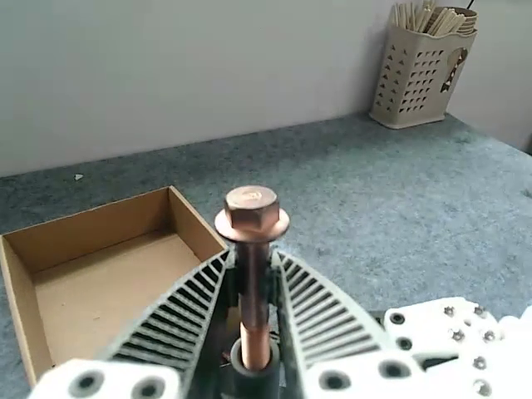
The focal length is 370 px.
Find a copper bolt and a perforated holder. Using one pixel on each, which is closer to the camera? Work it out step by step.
Copper bolt: at (252, 219), depth: about 10.7 cm
Perforated holder: at (421, 66), depth: about 59.5 cm
Compare the depths: 10.7 < 59.5
Closer to the camera: copper bolt
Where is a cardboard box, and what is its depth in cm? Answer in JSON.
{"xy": [84, 272], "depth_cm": 33.8}
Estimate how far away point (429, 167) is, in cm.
55.7
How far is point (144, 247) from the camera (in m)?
0.37
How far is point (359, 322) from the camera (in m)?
0.09
